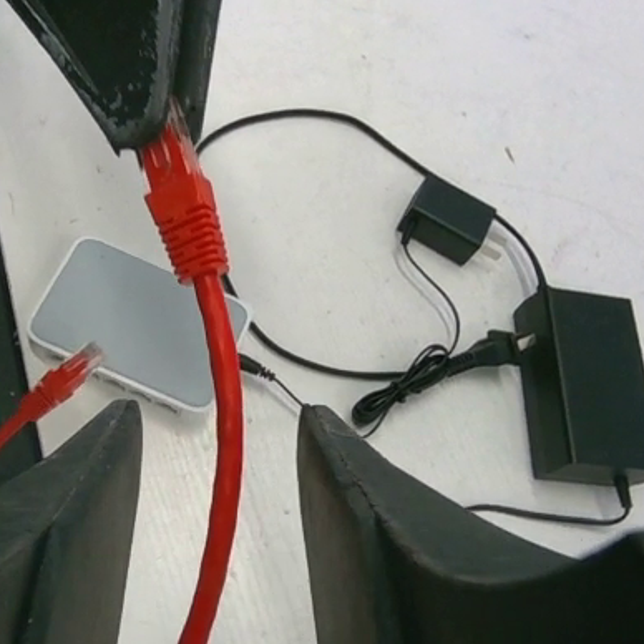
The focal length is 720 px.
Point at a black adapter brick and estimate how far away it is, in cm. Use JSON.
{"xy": [591, 424], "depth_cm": 38.1}
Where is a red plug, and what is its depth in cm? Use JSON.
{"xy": [63, 379], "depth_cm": 36.0}
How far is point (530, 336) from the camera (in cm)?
41.1
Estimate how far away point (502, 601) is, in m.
0.04
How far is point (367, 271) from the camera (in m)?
0.44
